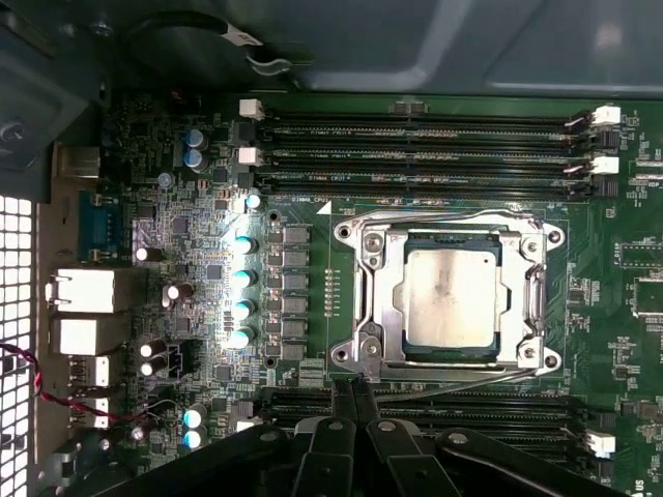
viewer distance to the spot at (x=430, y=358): 7 inches
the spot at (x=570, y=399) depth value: 7 inches
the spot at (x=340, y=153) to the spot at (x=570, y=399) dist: 6 inches
